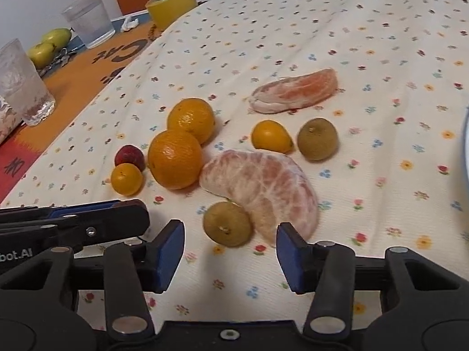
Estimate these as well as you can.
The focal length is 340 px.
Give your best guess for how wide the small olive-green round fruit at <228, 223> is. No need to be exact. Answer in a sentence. The small olive-green round fruit at <228, 223> has a width of 3 centimeters.
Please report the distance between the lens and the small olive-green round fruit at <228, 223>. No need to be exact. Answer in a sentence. Seen from the camera, the small olive-green round fruit at <228, 223> lies at a depth of 19 centimeters.
